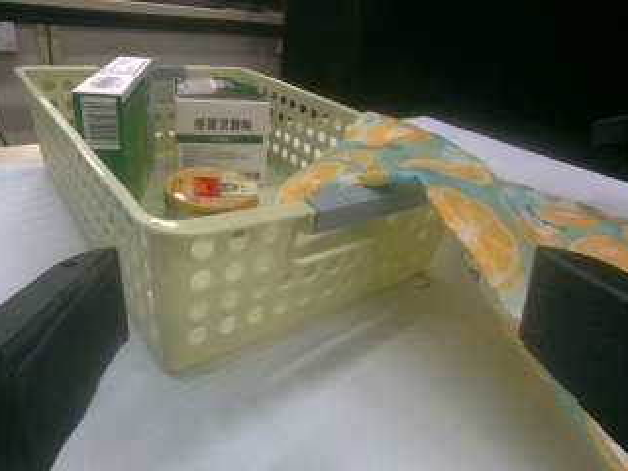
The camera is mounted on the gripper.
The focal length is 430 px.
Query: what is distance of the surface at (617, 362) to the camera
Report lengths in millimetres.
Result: 75
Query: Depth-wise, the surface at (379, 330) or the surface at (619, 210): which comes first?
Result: surface at (379, 330)
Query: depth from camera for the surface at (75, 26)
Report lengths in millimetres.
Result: 1253
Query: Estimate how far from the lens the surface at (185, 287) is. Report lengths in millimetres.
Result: 165
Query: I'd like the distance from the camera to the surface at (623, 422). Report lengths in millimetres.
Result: 75
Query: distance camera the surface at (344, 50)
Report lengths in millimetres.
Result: 1481
